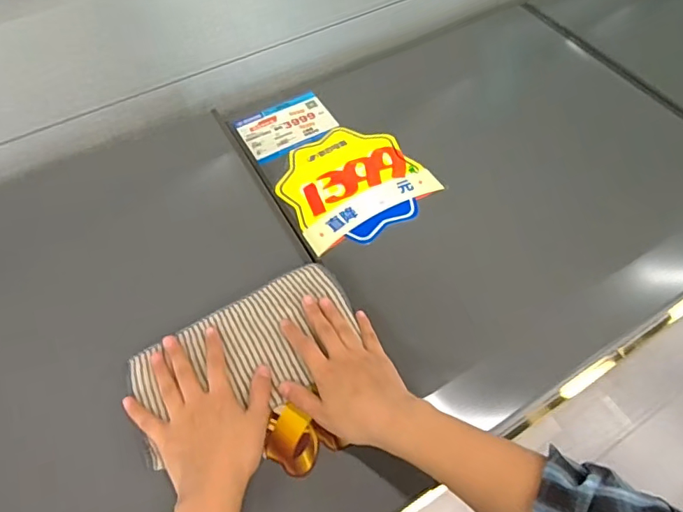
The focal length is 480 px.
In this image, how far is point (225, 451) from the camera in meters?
0.430

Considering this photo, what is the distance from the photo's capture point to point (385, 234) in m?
0.632

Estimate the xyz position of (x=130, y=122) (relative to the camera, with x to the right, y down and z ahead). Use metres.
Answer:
(-0.330, -0.209, 0.737)

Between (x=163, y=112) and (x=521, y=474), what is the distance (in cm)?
69.3

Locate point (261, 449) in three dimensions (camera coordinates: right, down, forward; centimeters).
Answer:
(-7.3, 17.3, 45.1)

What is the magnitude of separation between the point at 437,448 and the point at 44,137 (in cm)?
68.1

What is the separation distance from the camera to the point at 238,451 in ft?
1.419

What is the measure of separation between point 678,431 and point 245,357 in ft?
4.453

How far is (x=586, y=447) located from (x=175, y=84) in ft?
4.427

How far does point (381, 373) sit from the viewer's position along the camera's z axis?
462mm

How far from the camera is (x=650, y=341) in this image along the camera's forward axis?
4.694ft

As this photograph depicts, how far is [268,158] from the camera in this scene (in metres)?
0.704

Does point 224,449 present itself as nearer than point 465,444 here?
No

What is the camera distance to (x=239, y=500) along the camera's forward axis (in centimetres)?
40.5

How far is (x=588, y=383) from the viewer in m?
1.389

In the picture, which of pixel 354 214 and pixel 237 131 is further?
pixel 237 131

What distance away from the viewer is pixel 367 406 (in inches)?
17.14

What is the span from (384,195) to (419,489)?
36.2 centimetres

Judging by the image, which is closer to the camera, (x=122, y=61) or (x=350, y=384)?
(x=350, y=384)

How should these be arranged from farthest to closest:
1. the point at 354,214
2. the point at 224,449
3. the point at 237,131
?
the point at 237,131 → the point at 354,214 → the point at 224,449

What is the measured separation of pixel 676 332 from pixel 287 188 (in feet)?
4.403

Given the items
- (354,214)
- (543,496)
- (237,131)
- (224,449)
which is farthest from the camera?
(237,131)

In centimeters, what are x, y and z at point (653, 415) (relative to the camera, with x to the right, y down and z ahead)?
(85.1, 43.3, 136.2)
